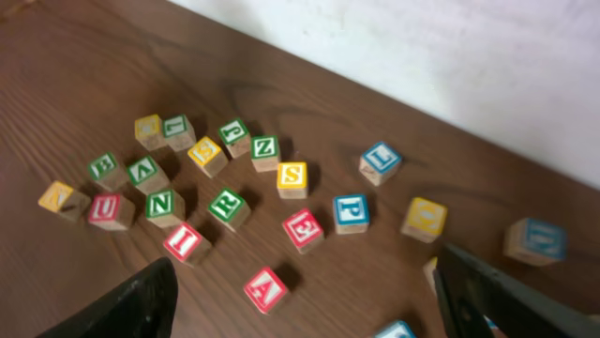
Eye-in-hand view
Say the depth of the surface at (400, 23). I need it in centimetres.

31.3 cm

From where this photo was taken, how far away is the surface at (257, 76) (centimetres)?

44.0 cm

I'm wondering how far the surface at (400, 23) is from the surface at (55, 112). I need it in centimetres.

49.1 cm

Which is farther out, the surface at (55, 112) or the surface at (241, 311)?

the surface at (55, 112)

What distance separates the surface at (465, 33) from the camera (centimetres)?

28.0 cm

